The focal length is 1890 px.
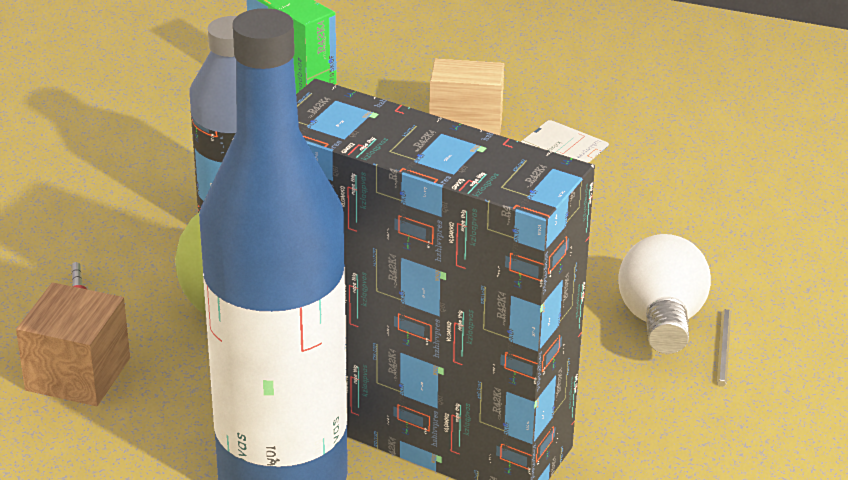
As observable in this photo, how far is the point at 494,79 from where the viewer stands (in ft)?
4.487

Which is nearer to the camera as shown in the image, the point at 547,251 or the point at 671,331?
the point at 547,251

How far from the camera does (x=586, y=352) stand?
1197 mm

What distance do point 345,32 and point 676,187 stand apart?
12.79 inches

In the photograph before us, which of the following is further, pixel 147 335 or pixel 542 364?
pixel 147 335

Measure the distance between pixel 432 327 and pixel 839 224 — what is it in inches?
15.59

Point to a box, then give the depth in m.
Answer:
(455, 285), 1.019 m

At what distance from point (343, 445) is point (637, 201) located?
13.86 inches

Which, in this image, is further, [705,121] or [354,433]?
[705,121]

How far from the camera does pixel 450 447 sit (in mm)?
1089

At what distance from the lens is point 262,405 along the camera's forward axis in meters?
1.026

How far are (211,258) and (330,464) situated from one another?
15.6cm

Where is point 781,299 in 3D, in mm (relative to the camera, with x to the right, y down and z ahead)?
(236, 39, 1244)

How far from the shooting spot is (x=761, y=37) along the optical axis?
1520mm

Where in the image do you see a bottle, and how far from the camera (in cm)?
[274, 279], 97.4 cm

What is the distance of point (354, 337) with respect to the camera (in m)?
1.080

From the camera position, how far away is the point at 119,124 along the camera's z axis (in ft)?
4.609

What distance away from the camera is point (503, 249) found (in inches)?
38.88

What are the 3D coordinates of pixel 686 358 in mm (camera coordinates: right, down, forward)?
(166, 75, 1194)
